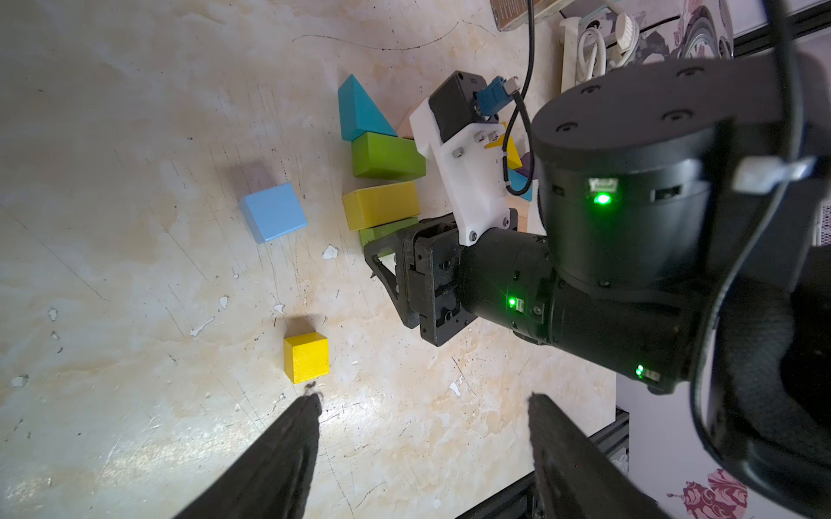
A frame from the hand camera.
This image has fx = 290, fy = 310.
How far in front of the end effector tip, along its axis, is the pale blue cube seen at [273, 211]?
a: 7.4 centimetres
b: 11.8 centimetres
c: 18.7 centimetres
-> b
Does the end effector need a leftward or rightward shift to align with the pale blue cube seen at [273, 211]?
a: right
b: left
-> b
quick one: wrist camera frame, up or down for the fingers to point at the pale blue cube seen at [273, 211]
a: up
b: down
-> a
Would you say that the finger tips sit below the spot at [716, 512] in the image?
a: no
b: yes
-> a
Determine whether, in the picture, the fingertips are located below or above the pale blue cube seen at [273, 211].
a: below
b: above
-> a
